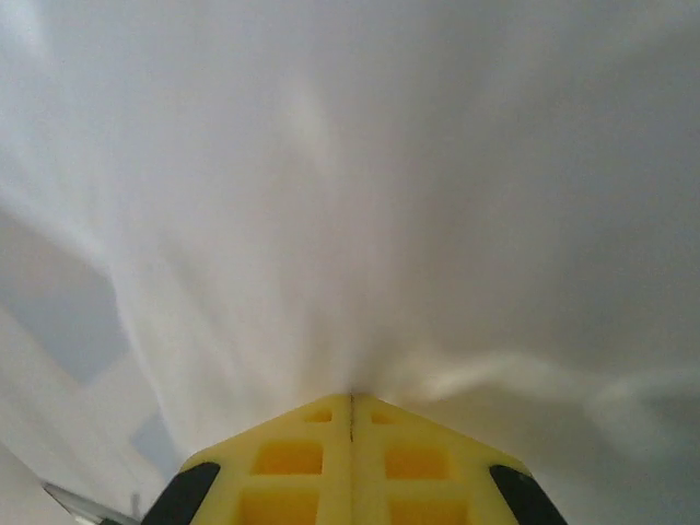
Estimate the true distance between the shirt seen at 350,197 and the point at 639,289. 4.6 cm
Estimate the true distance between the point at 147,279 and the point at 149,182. 3.7 cm
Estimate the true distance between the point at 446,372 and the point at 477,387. 0.7 cm
